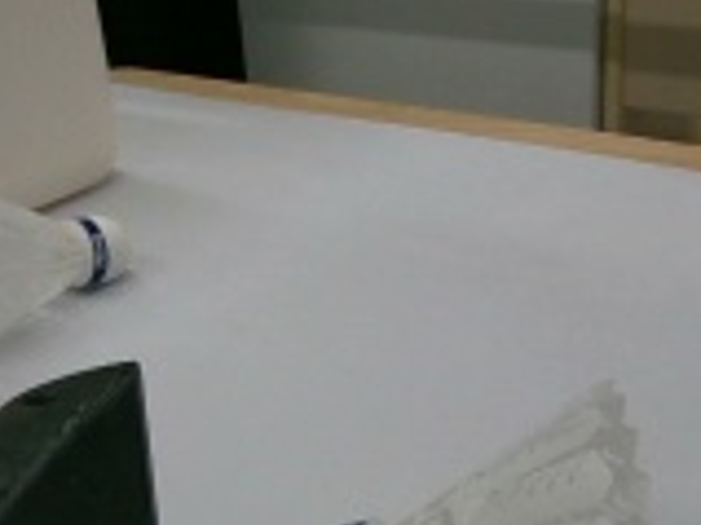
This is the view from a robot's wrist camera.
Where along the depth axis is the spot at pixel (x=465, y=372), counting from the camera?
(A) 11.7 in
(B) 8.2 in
(A) 11.7 in

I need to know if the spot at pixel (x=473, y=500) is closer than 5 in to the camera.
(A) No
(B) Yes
(A) No

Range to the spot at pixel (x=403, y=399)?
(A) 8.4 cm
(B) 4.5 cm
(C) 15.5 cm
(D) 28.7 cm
(D) 28.7 cm

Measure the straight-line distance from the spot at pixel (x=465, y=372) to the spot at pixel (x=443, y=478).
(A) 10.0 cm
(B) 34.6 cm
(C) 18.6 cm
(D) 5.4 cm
(D) 5.4 cm

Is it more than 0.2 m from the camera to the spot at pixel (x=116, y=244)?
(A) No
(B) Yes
(B) Yes

